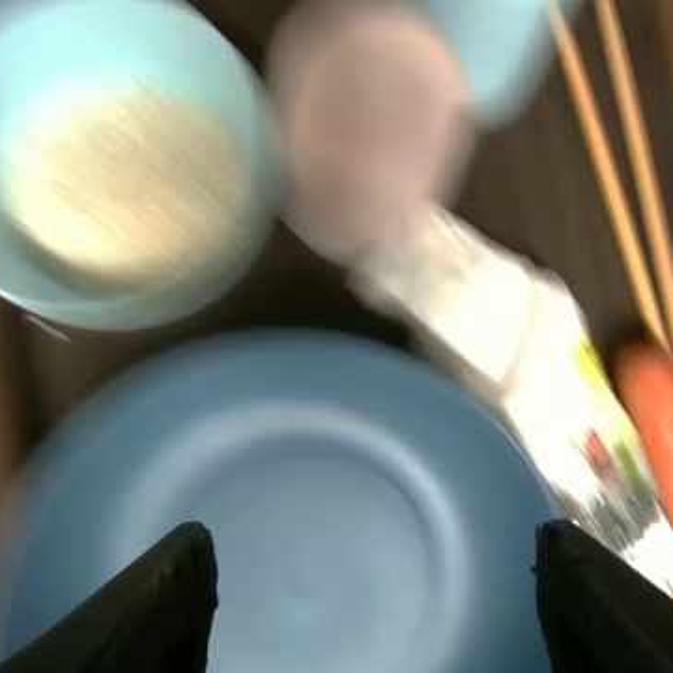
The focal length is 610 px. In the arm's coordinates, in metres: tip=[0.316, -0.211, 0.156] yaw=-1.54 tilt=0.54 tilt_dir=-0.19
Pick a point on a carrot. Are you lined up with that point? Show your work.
Carrot: at (651, 376)
Where the gripper would land: (321, 447)
Offset right in the picture ≈ 0.132 m
Offset up in the picture ≈ 0.029 m
Picture right, in the arm's axes = (cos(yaw), sin(yaw)) = (cos(-1.54), sin(-1.54)) = (0.031, -1.000)
Picture up, in the arm's axes = (-sin(yaw), cos(yaw)) = (1.000, 0.031)
Move = offset right · picture right + offset up · picture up = 0.132 · (0.031, -1.000) + 0.029 · (1.000, 0.031) = (0.033, -0.131) m
Goal = tip + move = (0.316, -0.211) + (0.033, -0.131) = (0.349, -0.342) m
Length of the move = √(0.033² + (-0.131)²) = 0.135 m
Lined up (within 0.02 m)? 0.135 ≥ 0.02, so no
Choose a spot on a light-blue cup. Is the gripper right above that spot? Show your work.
Light-blue cup: at (6, 49)
Where the gripper would land: (321, 447)
Offset right in the picture ≈ -0.118 m
Offset up in the picture ≈ 0.147 m
Picture right, in the arm's axes = (cos(yaw), sin(yaw)) = (cos(-1.54), sin(-1.54)) = (0.031, -1.000)
Picture up, in the arm's axes = (-sin(yaw), cos(yaw)) = (1.000, 0.031)
Move = offset right · picture right + offset up · picture up = -0.118 · (0.031, -1.000) + 0.147 · (1.000, 0.031) = (0.143, 0.123) m
Goal = tip + move = (0.316, -0.211) + (0.143, 0.123) = (0.459, -0.088) m
Length of the move = √(0.143² + 0.123²) = 0.189 m
Lined up (within 0.02 m)? 0.189 ≥ 0.02, so no
